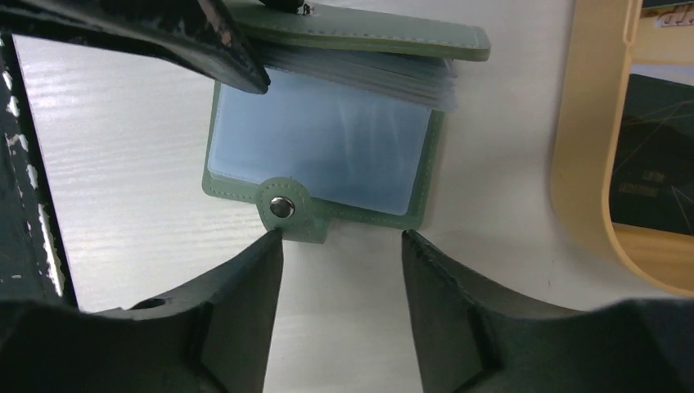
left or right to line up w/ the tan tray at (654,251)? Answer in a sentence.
Compared with the jaws, the tan tray is off to the right.
